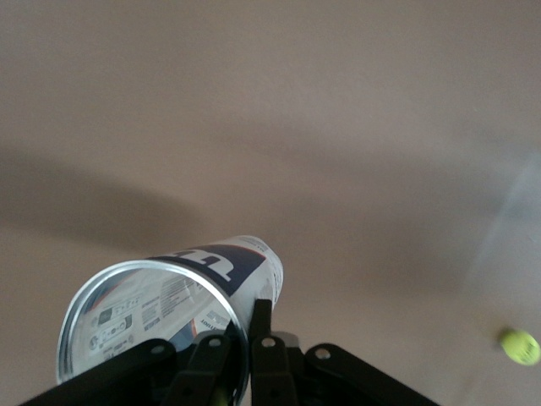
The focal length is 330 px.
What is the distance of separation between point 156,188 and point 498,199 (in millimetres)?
591

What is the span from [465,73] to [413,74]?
0.093m

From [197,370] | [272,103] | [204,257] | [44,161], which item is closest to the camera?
[197,370]

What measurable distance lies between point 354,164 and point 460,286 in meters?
0.390

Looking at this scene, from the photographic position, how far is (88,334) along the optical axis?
0.527 ft

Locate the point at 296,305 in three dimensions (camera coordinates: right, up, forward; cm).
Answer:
(3.7, -15.8, 52.2)

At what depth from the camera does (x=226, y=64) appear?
0.358 metres

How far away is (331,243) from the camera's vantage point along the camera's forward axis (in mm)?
500

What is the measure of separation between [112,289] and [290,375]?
0.118 metres

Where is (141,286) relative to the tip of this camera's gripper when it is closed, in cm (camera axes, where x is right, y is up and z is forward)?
(-7.0, 1.4, 3.5)

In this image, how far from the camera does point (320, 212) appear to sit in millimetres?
473

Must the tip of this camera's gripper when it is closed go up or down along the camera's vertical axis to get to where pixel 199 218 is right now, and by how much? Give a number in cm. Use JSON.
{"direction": "up", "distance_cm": 4.7}

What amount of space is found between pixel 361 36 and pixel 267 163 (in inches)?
7.58

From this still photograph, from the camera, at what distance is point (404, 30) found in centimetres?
41.4

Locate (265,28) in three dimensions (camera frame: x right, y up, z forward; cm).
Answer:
(-0.9, 19.6, 35.8)

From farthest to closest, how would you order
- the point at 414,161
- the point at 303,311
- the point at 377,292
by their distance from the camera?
the point at 377,292, the point at 303,311, the point at 414,161

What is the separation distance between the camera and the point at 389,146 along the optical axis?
18.56 inches

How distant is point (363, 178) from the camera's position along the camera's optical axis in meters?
0.476

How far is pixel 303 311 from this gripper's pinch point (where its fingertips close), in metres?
0.388

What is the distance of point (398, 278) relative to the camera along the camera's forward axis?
582mm

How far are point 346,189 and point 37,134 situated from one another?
37.4 cm

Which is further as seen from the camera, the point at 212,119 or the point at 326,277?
the point at 326,277

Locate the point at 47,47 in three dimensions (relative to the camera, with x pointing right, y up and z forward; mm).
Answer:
(-209, 147, 301)

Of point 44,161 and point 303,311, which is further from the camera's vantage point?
point 303,311

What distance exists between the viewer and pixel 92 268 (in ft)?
1.281

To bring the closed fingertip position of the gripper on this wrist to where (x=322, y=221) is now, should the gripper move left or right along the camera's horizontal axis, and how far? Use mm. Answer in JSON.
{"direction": "right", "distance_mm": 82}

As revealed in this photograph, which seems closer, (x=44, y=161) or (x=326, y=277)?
(x=44, y=161)
